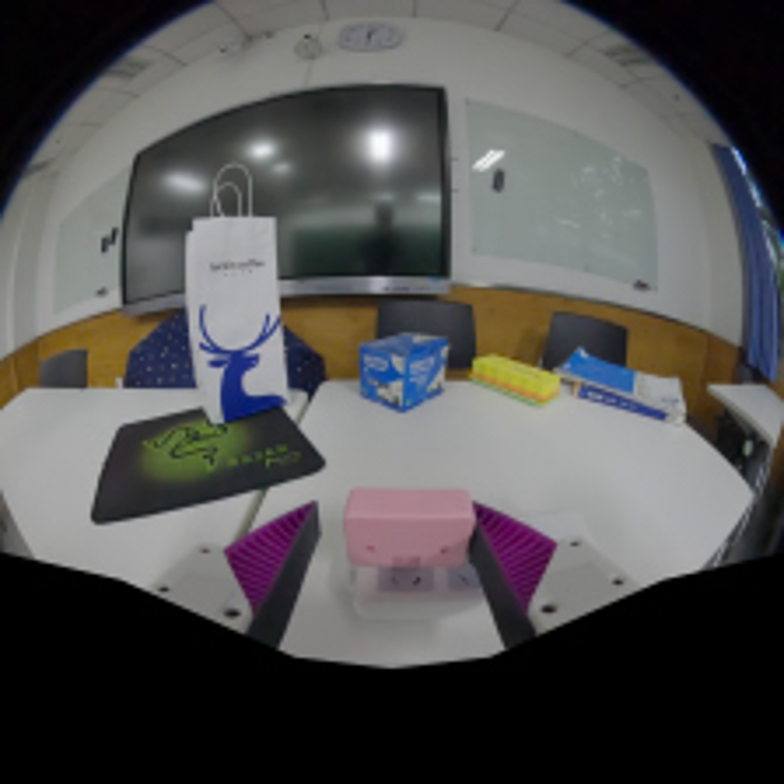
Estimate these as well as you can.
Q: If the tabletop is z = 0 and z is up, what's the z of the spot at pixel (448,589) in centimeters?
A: 3.1
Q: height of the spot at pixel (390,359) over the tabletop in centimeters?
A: 7.5
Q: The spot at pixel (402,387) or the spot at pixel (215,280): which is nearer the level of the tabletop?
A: spot at pixel (402,387)
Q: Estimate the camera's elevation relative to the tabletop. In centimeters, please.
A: 19.6
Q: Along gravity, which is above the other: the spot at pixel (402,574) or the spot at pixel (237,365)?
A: spot at pixel (237,365)
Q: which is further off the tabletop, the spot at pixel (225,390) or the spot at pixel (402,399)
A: spot at pixel (225,390)
